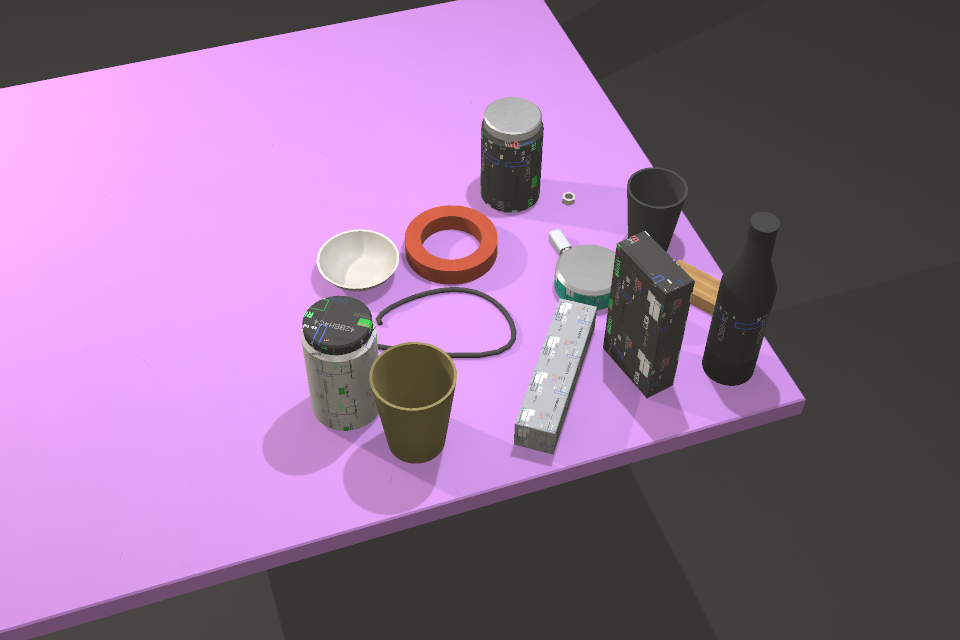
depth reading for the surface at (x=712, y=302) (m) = 1.4
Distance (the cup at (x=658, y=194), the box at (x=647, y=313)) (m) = 0.3
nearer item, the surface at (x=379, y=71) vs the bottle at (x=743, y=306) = bottle at (x=743, y=306)
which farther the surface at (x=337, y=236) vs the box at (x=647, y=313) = surface at (x=337, y=236)
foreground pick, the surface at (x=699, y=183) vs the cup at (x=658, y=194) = cup at (x=658, y=194)
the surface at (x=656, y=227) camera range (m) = 1.5
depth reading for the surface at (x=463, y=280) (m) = 1.5
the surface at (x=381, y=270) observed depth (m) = 1.5
